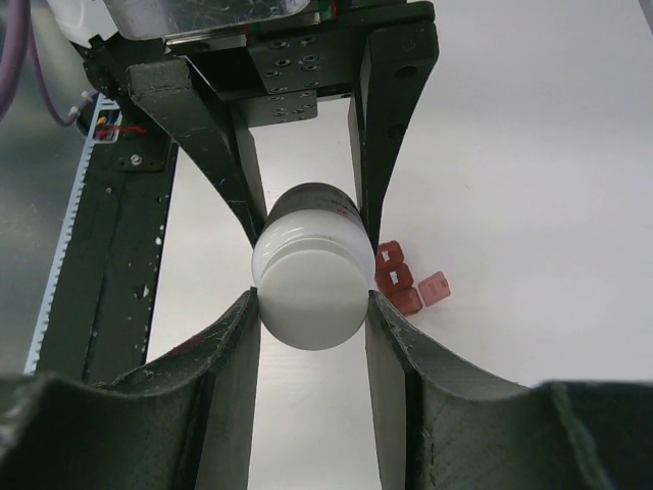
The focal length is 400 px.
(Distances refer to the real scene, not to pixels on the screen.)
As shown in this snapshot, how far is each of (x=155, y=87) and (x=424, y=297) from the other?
0.361 meters

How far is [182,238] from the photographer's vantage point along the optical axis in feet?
1.621

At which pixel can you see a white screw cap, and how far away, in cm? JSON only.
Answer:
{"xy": [309, 291], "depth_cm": 13.7}

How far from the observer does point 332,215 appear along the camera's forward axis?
0.504 feet

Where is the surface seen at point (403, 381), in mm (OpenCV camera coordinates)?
(16, 27, 82)

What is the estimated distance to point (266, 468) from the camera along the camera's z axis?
397 mm

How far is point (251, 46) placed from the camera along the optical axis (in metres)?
0.128

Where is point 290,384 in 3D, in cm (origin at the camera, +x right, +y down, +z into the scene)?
(-3.9, 14.5, 42.7)

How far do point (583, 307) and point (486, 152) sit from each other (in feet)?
0.742

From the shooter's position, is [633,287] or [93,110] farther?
[93,110]

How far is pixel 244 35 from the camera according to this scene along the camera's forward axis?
131 mm

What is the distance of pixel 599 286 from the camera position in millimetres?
461

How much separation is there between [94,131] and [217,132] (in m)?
0.506

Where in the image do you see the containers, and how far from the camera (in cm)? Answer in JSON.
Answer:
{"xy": [396, 278], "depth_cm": 44.5}

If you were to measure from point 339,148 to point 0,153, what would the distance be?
0.463 meters

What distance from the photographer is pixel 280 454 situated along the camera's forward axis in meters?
0.401

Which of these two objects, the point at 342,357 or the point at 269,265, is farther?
the point at 342,357

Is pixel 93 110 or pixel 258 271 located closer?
pixel 258 271

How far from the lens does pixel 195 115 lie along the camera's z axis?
14.2 cm
